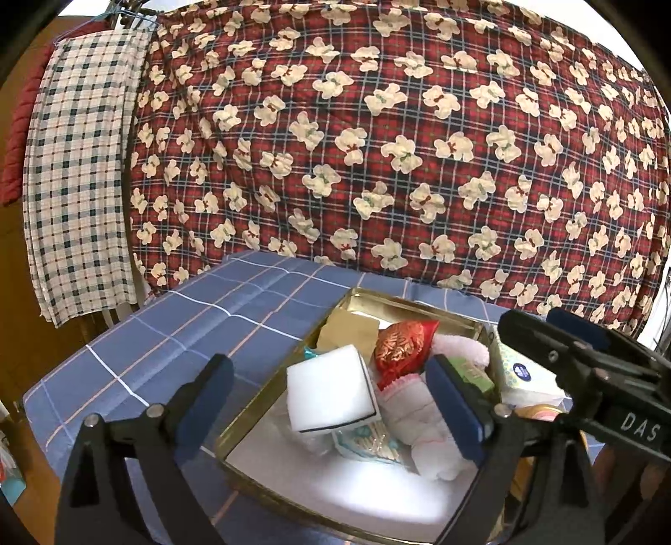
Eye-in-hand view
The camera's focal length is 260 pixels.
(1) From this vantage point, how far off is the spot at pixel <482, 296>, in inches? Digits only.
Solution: 19.7
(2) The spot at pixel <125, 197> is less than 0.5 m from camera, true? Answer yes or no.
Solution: No.
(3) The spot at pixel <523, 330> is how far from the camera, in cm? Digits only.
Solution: 9.3
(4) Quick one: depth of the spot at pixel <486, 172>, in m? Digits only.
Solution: 0.376
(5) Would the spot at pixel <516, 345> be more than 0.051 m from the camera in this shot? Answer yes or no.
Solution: Yes.
